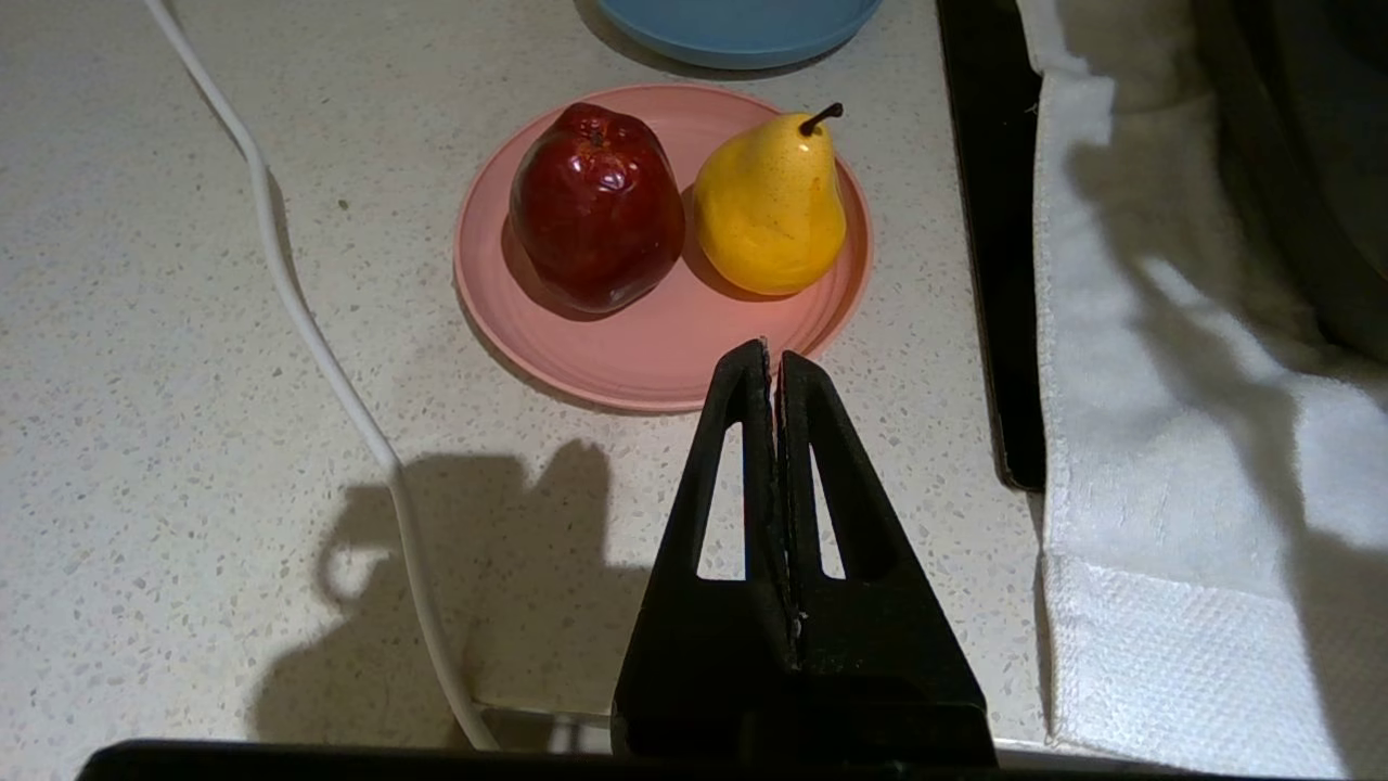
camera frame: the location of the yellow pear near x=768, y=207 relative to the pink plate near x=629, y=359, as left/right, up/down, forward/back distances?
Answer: 2.4in right, 2.4in up, 1.2in back.
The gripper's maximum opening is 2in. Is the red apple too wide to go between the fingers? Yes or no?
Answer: Yes.
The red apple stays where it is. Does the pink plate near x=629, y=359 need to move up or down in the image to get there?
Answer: Up.
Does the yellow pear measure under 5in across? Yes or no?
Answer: Yes.
